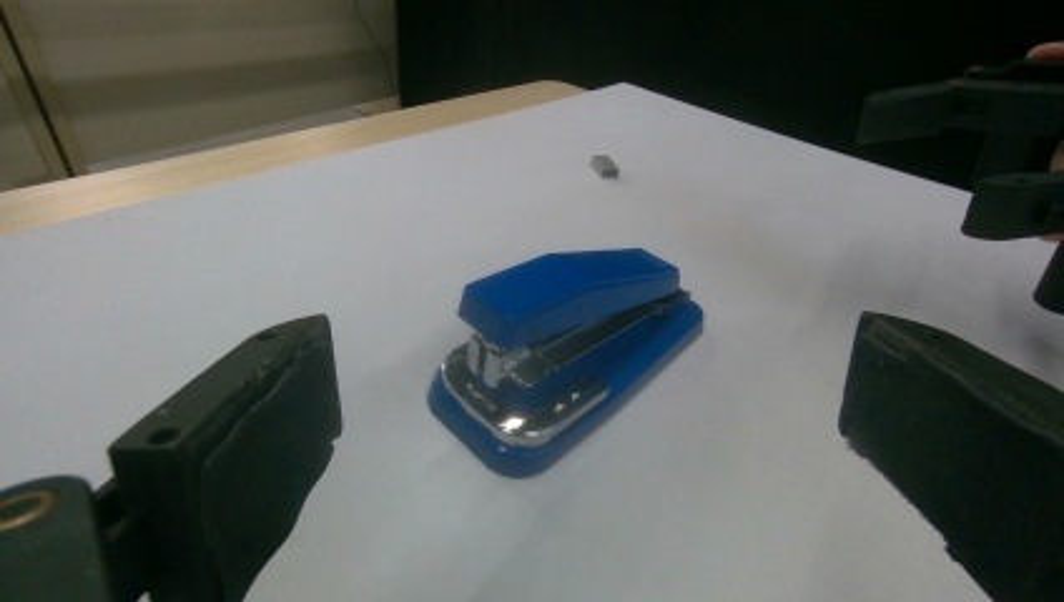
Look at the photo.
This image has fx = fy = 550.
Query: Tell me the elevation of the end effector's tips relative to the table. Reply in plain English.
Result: I'd estimate 3.5 inches.
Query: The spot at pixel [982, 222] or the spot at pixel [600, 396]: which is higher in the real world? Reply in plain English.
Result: The spot at pixel [982, 222] is higher.
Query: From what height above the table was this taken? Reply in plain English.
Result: The camera is at 6.4 inches.
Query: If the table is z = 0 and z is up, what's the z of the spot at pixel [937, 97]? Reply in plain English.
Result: Its height is 4.3 inches.
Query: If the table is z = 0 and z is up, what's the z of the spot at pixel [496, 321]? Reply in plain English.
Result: It's 2.1 inches up.
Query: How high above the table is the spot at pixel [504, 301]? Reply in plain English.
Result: Its height is 2.2 inches.
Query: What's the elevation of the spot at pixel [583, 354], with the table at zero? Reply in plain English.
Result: Its height is 0.9 inches.
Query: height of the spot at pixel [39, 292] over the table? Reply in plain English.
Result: Its height is 0.0 inches.
